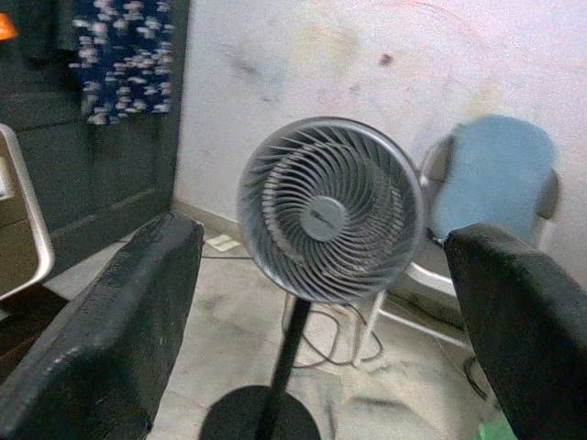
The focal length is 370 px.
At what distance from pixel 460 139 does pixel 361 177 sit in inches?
32.61

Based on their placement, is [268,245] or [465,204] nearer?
[268,245]

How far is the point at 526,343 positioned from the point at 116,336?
0.232 ft

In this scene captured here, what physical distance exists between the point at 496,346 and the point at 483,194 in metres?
1.18

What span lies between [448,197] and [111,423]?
48.48 inches

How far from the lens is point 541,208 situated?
3.691 ft

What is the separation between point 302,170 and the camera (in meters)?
0.53

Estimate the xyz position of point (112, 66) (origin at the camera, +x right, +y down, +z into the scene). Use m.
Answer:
(-0.499, -0.415, 1.014)

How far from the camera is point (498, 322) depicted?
0.252 ft

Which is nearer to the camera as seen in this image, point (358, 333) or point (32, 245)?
point (32, 245)

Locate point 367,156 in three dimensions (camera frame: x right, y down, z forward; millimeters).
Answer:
(99, -82, 501)

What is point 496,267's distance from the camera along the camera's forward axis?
0.253ft

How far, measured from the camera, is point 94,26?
93.1cm

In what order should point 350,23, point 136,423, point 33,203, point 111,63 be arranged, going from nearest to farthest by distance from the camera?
1. point 136,423
2. point 33,203
3. point 111,63
4. point 350,23

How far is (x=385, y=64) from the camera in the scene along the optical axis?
1.25 metres

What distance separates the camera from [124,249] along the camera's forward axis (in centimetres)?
7.3

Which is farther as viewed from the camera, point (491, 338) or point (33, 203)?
point (33, 203)

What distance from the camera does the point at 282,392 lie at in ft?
2.71

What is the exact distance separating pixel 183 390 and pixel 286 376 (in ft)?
1.12

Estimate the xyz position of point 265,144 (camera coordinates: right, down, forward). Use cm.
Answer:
(-4.0, -10.4, 52.8)

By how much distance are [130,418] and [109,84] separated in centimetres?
114.3

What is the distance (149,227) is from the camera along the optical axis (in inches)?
3.28

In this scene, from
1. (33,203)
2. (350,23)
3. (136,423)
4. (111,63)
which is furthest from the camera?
(350,23)
